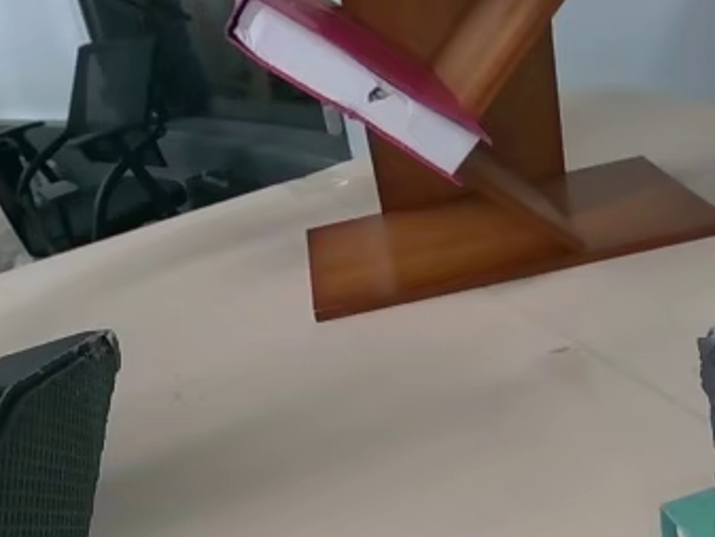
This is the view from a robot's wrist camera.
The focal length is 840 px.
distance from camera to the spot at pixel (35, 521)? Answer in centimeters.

7.4

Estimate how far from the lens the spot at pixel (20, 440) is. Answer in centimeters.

7.3

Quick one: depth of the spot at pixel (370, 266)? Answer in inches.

25.1

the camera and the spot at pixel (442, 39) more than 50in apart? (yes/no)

no

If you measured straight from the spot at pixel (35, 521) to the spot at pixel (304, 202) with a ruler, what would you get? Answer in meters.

0.758

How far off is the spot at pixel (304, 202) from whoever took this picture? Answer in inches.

32.6

